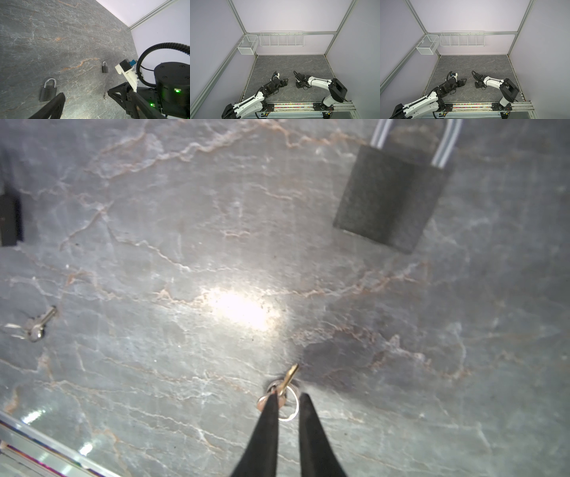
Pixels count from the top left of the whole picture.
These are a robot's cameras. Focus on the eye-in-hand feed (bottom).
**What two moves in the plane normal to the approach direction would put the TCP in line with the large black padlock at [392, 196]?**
Needs 3.8 cm right and 8.3 cm up to point at the large black padlock at [392, 196].

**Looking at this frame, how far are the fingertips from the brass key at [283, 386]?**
My estimate: 1.8 cm.

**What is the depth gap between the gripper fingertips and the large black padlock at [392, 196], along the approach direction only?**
The large black padlock at [392, 196] is 1.6 cm ahead.

